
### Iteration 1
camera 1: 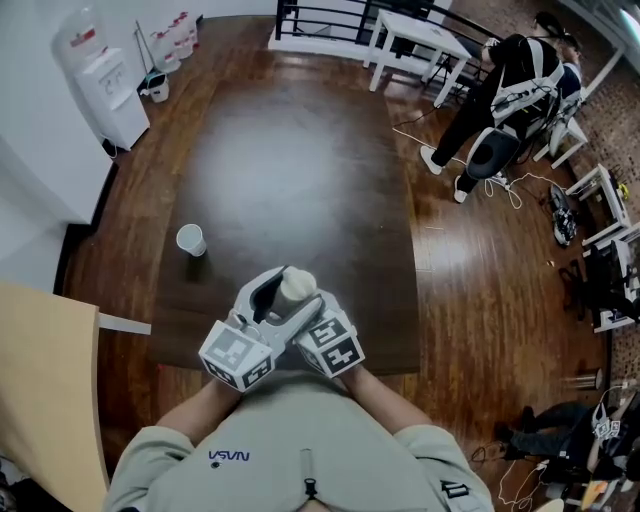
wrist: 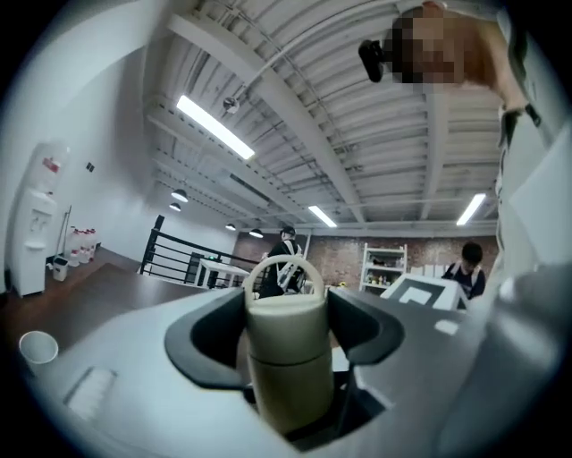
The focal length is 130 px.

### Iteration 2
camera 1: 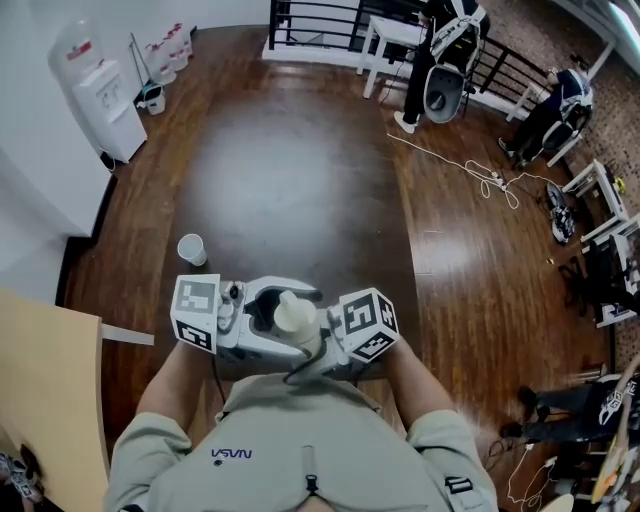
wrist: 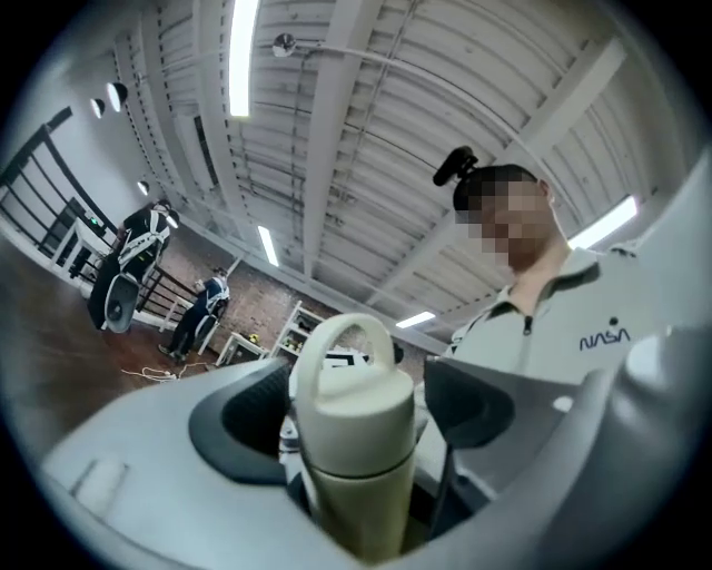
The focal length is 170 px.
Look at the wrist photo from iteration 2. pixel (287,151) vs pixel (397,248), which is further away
Pixel (397,248).
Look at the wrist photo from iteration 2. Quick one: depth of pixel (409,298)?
3.45 metres.
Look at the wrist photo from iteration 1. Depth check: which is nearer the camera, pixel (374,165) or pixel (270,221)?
Pixel (374,165).
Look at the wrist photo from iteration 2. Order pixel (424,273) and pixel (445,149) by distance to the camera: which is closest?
Pixel (445,149).
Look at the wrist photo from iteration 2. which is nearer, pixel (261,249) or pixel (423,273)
Pixel (423,273).
